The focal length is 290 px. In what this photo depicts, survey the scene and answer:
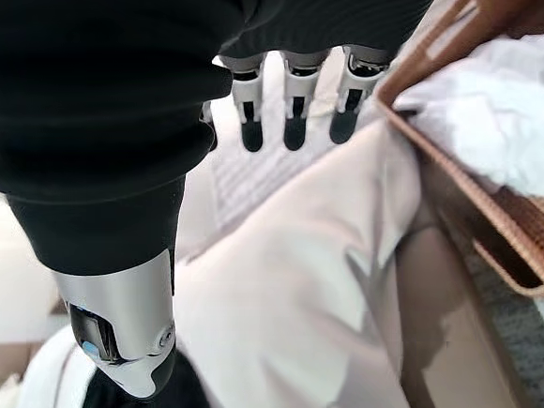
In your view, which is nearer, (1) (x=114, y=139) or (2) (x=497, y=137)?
(1) (x=114, y=139)

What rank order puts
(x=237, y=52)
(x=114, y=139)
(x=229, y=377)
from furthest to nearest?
1. (x=229, y=377)
2. (x=237, y=52)
3. (x=114, y=139)

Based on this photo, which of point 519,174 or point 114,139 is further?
point 519,174

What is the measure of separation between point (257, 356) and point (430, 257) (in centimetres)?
25.0

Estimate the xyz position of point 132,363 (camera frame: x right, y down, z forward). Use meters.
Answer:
(-0.035, 0.040, 0.070)

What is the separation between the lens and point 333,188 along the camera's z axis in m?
0.417

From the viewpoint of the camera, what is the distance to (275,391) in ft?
0.951

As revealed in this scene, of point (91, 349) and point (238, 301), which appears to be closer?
point (91, 349)

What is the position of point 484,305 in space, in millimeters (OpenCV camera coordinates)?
(254, 122, 361)

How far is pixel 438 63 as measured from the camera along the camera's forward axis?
0.483 meters

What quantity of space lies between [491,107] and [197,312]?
44.9cm

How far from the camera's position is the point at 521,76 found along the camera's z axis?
0.359 m

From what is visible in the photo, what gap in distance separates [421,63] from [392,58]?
16.91 inches

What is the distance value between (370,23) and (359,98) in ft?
0.215

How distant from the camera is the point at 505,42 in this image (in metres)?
0.366

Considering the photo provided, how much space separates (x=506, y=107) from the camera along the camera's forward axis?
0.376 metres

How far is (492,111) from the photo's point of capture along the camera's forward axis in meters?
0.384

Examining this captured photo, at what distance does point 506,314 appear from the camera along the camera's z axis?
483 millimetres

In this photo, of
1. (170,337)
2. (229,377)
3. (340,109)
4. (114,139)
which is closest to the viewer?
(114,139)

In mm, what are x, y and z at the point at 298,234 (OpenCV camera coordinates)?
(35, 39, 370)

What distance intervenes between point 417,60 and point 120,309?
53.9cm

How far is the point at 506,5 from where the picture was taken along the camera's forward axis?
0.449 metres

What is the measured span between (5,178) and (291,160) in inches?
36.95
